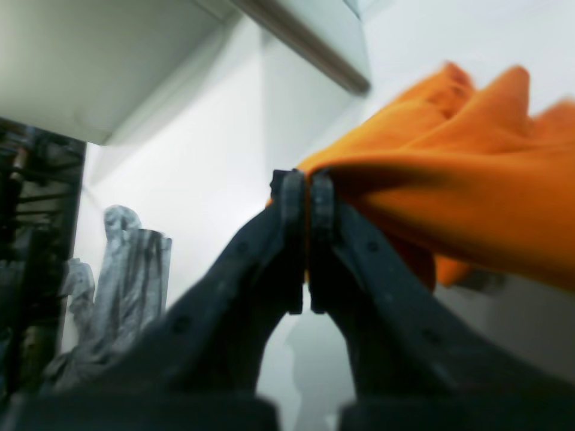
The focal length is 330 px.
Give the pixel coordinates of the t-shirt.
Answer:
(520,197)

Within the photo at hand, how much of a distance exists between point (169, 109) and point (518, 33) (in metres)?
0.605

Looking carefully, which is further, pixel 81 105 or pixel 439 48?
pixel 81 105

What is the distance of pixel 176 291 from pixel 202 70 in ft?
1.280

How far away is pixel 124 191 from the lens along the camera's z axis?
0.787m

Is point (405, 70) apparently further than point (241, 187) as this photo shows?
No

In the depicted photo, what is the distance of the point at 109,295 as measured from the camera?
68.5 cm

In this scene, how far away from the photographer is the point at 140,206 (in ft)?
2.265

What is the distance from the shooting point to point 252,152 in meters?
0.442

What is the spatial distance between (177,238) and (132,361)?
50.4cm

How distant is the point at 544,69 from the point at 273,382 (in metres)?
0.375

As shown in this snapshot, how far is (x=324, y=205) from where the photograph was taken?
9.2 centimetres

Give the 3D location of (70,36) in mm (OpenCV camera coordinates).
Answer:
(-399, -331, 627)

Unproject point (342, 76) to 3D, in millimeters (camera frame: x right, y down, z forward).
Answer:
(54, -135, 314)

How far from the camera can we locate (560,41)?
222 millimetres

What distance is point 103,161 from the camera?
976 millimetres

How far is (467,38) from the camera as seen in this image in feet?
0.886
